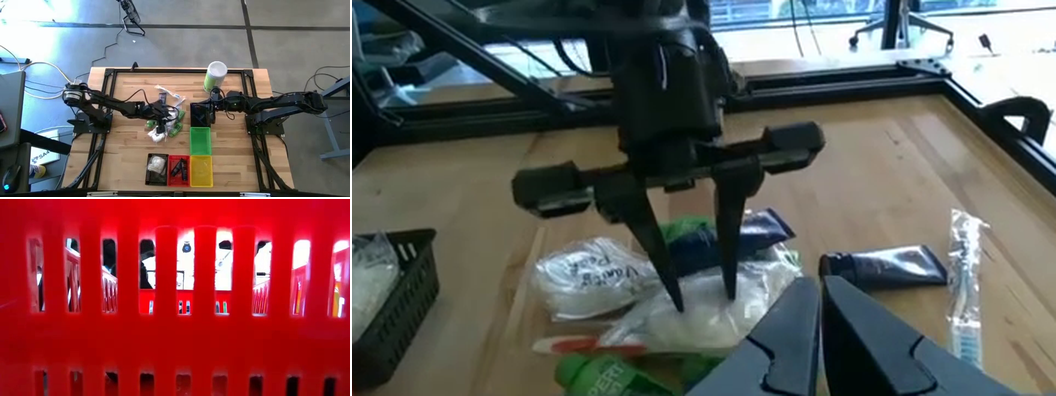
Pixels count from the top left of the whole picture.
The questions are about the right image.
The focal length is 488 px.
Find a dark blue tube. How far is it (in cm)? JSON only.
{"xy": [882, 264], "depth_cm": 37.7}
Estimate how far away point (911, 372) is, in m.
0.063
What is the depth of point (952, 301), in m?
0.362
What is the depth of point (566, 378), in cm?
29.8
